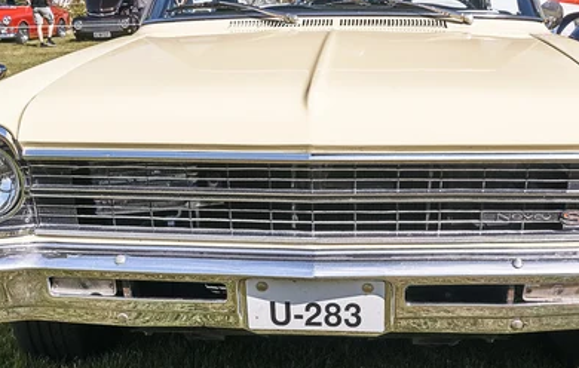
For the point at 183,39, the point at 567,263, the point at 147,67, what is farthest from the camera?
the point at 183,39

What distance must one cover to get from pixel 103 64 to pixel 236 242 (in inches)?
35.9

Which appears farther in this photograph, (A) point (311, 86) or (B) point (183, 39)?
(B) point (183, 39)

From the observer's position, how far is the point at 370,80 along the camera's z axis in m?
2.07

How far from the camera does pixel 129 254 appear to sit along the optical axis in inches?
80.1

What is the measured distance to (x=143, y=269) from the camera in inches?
79.1

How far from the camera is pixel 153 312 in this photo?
6.86 feet

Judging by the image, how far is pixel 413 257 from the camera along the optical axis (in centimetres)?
196

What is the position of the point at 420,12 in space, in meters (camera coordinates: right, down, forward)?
(0.56, -0.73, 2.95)

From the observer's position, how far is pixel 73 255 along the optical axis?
2.06 meters

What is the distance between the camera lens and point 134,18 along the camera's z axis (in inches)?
147

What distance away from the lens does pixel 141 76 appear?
7.42 ft

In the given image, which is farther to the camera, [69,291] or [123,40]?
[123,40]

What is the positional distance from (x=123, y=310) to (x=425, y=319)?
887 mm

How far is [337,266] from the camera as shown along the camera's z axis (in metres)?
1.95

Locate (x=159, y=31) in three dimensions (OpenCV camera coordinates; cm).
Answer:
(-57, -67, 312)

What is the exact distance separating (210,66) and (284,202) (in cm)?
63

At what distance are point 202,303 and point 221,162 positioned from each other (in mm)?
429

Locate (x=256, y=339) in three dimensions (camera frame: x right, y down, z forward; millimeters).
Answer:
(-129, 601, 2720)

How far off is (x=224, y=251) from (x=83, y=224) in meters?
0.44

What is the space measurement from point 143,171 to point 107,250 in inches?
9.9

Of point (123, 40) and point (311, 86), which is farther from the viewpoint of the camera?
point (123, 40)

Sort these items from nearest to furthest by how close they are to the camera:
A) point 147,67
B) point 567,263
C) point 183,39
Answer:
point 567,263, point 147,67, point 183,39
